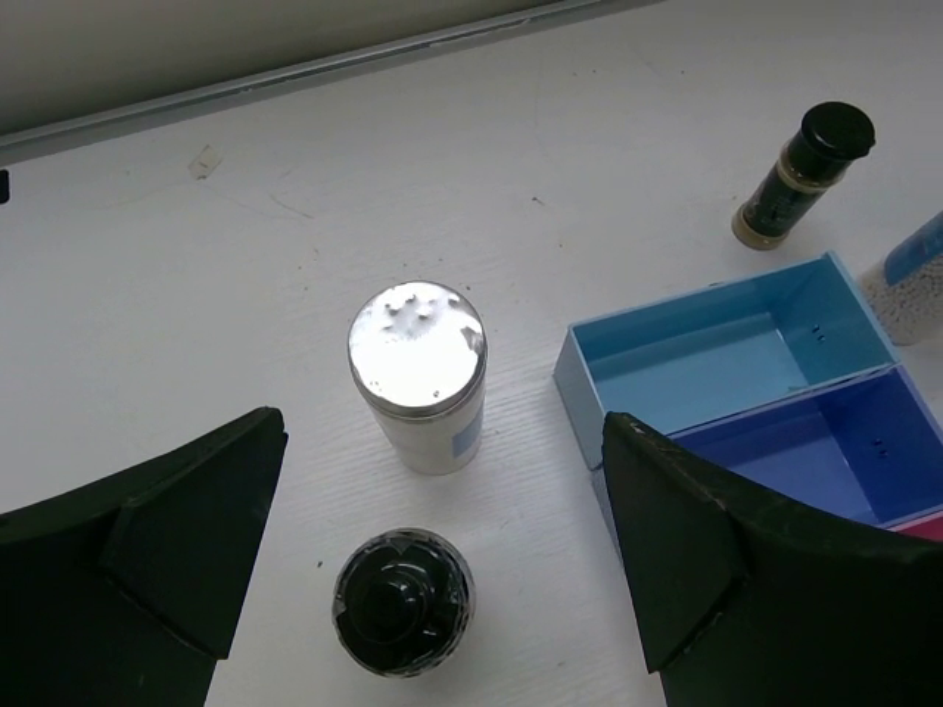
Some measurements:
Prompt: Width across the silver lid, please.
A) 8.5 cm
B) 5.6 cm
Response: B)

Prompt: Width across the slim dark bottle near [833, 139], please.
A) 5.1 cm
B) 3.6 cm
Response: B)

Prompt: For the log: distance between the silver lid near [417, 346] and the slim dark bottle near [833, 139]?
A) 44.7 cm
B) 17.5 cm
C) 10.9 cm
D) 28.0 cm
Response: D)

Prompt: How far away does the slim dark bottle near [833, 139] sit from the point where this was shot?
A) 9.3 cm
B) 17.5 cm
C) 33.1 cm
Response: C)

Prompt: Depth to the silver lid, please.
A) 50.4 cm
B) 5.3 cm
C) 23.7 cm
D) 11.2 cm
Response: C)

